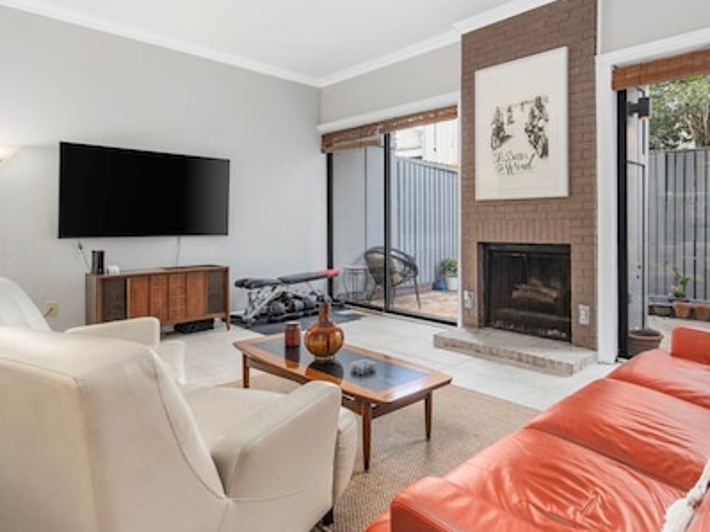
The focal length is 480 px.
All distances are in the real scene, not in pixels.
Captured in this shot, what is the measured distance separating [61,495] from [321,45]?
468 cm

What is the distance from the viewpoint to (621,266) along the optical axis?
3.44 meters

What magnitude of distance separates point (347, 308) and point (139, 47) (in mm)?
3554

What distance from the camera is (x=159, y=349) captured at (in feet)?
8.35

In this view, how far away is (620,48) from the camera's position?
314 centimetres

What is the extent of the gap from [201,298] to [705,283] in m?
4.42

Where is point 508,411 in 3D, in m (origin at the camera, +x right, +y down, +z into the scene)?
(0.90, 0.84, 2.71)

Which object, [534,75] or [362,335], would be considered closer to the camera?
[534,75]

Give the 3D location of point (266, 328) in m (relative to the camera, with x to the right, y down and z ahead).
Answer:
(-0.86, 0.62, 5.19)

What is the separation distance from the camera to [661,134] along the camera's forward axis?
3401mm

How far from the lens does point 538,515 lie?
44.3 inches

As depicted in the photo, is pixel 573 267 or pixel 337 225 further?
pixel 337 225

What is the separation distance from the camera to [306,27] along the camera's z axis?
4424 mm

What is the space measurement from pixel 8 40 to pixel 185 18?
1.35 m

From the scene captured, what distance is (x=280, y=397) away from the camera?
6.02ft

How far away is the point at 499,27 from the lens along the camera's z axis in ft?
12.7

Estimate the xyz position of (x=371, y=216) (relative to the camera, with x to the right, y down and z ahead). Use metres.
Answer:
(0.25, -0.66, 6.14)

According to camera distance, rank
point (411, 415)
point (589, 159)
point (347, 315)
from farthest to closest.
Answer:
point (347, 315) → point (589, 159) → point (411, 415)

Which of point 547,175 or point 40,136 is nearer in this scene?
point 547,175

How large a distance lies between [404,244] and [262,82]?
2.54 meters

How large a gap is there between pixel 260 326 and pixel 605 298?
342cm

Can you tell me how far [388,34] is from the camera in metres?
4.49

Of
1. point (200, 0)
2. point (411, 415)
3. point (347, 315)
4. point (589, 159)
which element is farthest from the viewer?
point (347, 315)
